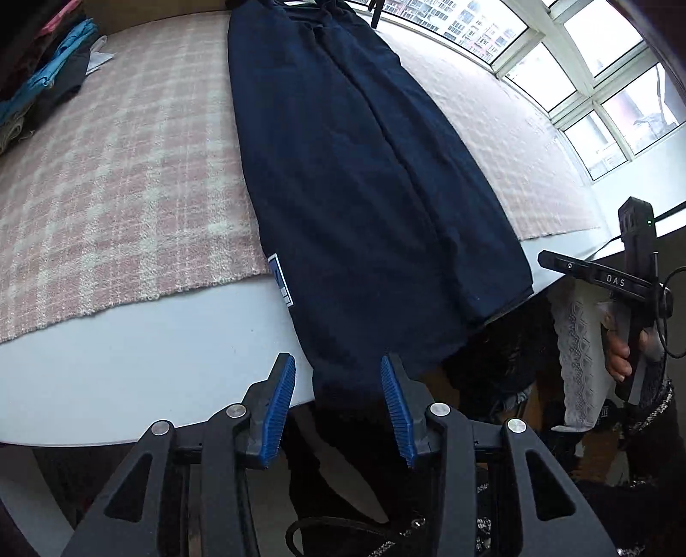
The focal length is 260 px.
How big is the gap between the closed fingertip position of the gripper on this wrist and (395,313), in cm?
9.0

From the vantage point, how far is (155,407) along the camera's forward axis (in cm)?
13.7

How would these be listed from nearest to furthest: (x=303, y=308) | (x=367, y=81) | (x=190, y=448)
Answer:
(x=190, y=448), (x=303, y=308), (x=367, y=81)

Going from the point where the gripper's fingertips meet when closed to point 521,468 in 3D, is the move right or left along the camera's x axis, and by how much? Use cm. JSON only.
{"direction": "right", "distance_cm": 5.1}

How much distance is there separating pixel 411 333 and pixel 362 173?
0.475ft

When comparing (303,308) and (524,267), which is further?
(524,267)

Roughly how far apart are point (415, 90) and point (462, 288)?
0.303 metres

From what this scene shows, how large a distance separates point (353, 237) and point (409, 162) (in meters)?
0.114

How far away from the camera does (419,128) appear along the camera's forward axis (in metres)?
0.265

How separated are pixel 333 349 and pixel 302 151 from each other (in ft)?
0.557

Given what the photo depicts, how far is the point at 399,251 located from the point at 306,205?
86mm

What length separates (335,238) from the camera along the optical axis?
20.1cm

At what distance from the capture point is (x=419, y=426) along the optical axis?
0.234ft

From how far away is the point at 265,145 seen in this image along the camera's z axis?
0.658 ft

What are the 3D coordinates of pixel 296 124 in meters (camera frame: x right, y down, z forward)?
(-0.042, -0.158, 0.215)

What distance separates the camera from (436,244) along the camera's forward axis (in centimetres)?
23.1

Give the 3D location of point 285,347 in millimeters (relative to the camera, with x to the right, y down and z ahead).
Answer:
(-39, 41, 182)

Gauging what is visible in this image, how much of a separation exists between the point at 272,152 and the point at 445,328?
0.215 metres

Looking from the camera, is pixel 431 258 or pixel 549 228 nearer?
pixel 431 258

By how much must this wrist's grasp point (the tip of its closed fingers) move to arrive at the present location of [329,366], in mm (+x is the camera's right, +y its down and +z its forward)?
(-7, 19, 50)

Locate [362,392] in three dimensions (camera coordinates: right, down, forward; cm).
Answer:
(1.6, 7.4, 18.0)

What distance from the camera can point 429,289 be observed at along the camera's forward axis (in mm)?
221

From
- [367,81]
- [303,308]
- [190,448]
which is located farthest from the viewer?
[367,81]

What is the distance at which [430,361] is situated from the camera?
206 millimetres

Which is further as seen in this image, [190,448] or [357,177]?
[357,177]

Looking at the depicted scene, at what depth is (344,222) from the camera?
207 millimetres

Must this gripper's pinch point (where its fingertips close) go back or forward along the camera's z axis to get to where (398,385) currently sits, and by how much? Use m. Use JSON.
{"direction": "back", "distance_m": 0.039}
